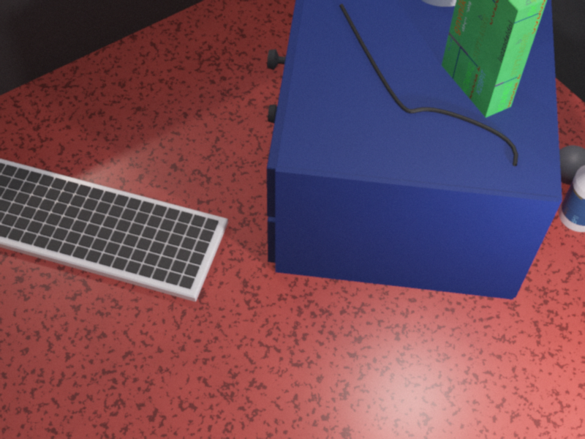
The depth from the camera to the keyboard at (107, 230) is 121cm.
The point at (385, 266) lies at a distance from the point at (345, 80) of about 25cm.
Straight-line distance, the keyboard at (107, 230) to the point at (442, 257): 45cm.
